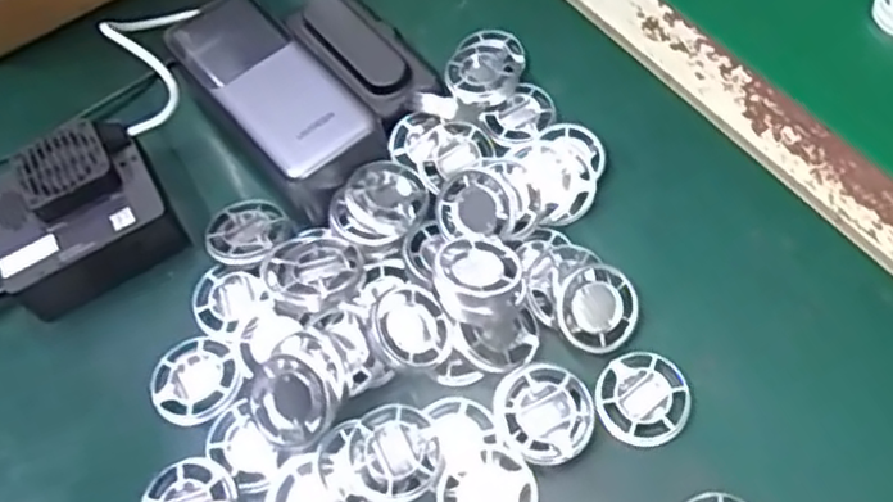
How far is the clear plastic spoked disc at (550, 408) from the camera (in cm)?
36.0
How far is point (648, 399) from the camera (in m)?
0.364
